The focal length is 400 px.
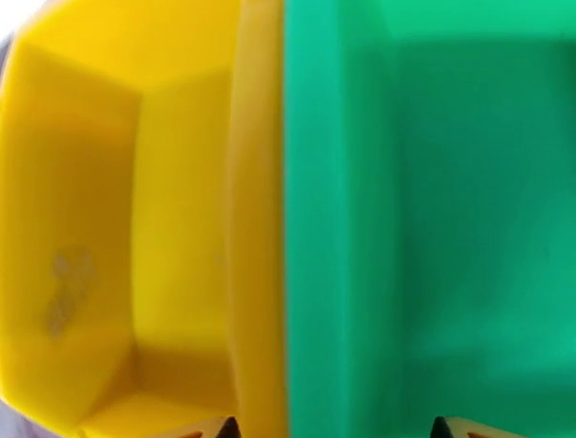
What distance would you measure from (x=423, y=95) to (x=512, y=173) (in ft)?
0.13

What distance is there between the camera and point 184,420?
0.15m

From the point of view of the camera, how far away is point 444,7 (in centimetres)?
10.4

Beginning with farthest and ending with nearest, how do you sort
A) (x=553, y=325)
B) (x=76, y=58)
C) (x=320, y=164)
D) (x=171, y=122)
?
(x=171, y=122) → (x=76, y=58) → (x=553, y=325) → (x=320, y=164)

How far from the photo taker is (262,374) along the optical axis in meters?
0.06

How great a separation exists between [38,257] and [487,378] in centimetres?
16.5

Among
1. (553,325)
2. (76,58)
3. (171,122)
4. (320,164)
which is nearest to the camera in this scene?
(320,164)

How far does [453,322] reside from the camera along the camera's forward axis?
0.12 m

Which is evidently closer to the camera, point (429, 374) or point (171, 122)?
point (429, 374)

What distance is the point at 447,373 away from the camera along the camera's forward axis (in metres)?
0.12

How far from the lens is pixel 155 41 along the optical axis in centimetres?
12.9

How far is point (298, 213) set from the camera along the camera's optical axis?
61 mm

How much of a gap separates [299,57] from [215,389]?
0.14 metres

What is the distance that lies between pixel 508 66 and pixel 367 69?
2.81 inches

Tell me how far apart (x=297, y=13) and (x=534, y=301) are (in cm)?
10.9

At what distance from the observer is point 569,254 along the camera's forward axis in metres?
0.10

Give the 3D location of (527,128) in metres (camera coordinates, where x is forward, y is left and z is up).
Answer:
(0.113, -0.078, 0.031)

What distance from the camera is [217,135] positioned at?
159mm

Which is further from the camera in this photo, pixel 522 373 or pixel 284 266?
pixel 522 373

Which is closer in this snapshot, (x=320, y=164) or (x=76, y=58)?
(x=320, y=164)

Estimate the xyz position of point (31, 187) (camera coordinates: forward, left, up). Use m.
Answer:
(0.125, 0.096, 0.013)

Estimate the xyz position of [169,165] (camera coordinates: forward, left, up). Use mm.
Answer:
(168, 51, 23)

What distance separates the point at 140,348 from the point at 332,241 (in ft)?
0.48
